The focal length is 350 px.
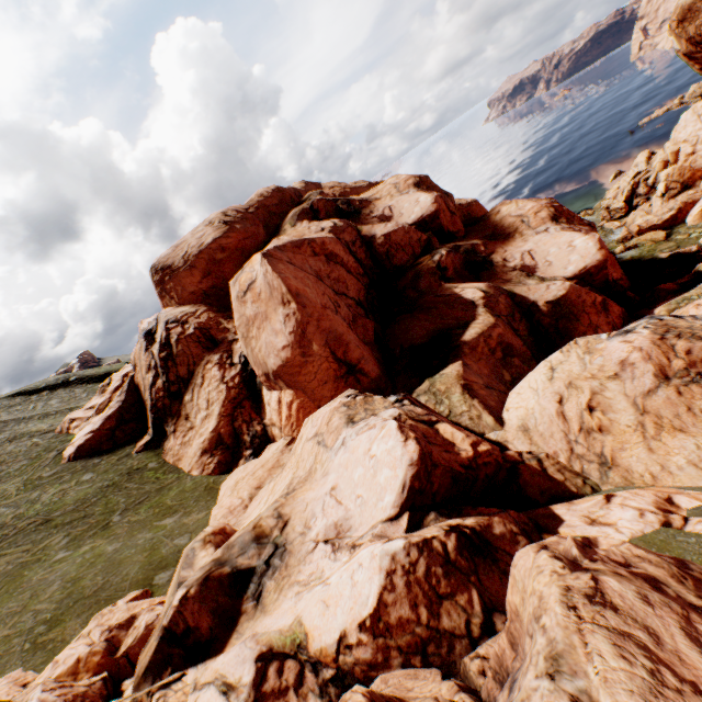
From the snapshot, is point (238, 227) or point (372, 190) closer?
point (238, 227)

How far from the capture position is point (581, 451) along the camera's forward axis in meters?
13.1

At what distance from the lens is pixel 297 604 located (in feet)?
30.8

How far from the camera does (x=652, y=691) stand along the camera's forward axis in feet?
6.60

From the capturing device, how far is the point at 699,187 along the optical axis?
4322 cm

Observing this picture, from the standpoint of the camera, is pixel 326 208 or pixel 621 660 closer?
pixel 621 660

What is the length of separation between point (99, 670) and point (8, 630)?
7845mm

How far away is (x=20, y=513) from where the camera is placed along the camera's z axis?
84.3ft

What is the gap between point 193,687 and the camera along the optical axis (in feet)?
27.9

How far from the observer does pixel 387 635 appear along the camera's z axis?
7.36 metres

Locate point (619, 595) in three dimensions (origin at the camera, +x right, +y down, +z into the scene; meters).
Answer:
(2.11, 1.92, 2.76)

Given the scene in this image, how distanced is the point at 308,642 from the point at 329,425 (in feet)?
27.5

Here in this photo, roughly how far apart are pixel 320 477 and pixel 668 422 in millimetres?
12479

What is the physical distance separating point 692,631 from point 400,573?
6.62m

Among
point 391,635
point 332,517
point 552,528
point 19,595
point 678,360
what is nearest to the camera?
point 391,635

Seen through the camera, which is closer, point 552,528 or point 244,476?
point 552,528

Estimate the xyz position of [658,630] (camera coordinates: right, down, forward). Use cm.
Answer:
(218, 198, 248)

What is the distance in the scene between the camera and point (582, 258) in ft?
95.2

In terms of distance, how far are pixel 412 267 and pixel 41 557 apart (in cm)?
3338

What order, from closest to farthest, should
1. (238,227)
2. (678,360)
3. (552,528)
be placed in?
(552,528), (678,360), (238,227)

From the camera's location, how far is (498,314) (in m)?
25.9

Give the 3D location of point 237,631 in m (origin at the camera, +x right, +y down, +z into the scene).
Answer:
(-3.25, 8.02, 10.05)

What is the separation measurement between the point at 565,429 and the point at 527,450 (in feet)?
5.94
